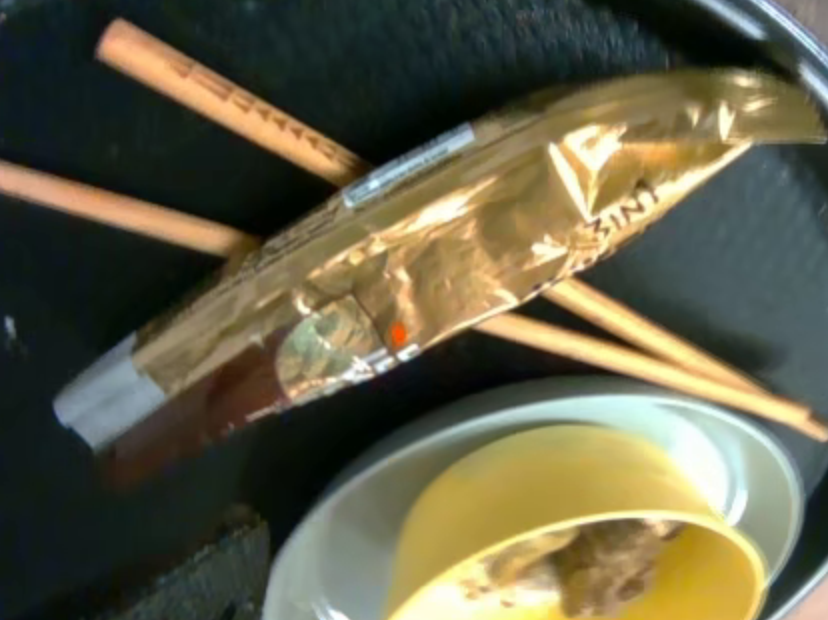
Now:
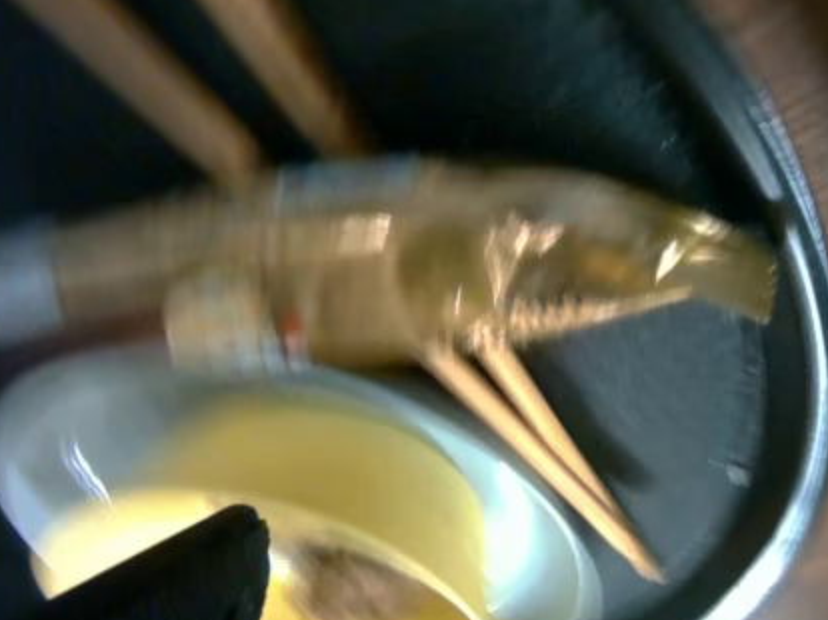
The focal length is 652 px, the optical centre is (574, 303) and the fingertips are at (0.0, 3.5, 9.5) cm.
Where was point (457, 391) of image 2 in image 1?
[569, 351]
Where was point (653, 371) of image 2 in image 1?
[746, 256]
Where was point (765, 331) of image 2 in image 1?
[819, 162]
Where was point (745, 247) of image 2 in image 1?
[777, 85]
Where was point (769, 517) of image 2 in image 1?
out of view
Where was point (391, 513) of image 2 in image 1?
[618, 486]
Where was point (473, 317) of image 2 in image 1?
[564, 255]
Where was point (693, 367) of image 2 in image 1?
[776, 234]
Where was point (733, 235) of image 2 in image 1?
[763, 78]
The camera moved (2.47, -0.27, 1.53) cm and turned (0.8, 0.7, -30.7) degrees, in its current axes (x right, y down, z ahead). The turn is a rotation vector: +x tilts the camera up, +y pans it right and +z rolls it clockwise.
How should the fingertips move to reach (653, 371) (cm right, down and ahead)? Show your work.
Same point in image 1: (746, 256)
Lens distortion: small
Corrected for the turn = (746, 256) rotated by (-0.8, -0.7, 30.7) degrees = (735, 357)
Disparity in x = 735 − 653 = 82 px
Pixels from centre = 735 − 574 = 161 px
Depth = (focal length × move right − pixels from centre × move ahead) / disparity = (652 × 2.47 − 161 × 1.53) / 82 = (1610.44 − 246.33) / 82 = 1364.11 / 82 = 16.6 cm
Right of the camera = (x − centre x) × depth / focal length = (653 − 574) × 16.6 / 652 = 2.0 cm
Down from the camera = (y − centre y) × depth / focal length = (371 − 303) × 16.6 / 652 = 1.7 cm
From the fingertips = (right, down, depth) − fingertips = (2.0, 1.7, 16.6) − (0.0, 3.5, 9.5) = (2.0, -1.8, 7.1) cm
Would the fingertips close on that exact spot? no
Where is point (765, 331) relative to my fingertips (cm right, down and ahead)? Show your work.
Same point in image 1: (819, 162)
Lens distortion: small
Corrected for the turn = (819, 162) rotated by (-0.8, -0.7, 30.7) degrees = (845, 313)
Disparity in x = 845 − 765 = 80 px
Pixels from centre = 845 − 574 = 271 px
Depth = (focal length × move right − pixels from centre × move ahead) / disparity = (652 × 2.47 − 271 × 1.53) / 80 = (1610.44 − 414.63) / 80 = 1195.81 / 80 = 14.9 cm
Right of the camera = (x − centre x) × depth / focal length = (765 − 574) × 14.9 / 652 = 4.4 cm
Down from the camera = (y − centre y) × depth / focal length = (331 − 303) × 14.9 / 652 = 0.6 cm
From the fingertips = (right, down, depth) − fingertips = (4.4, 0.6, 14.9) − (0.0, 3.5, 9.5) = (4.4, -2.9, 5.4) cm
Would the fingertips close on that exact spot? no
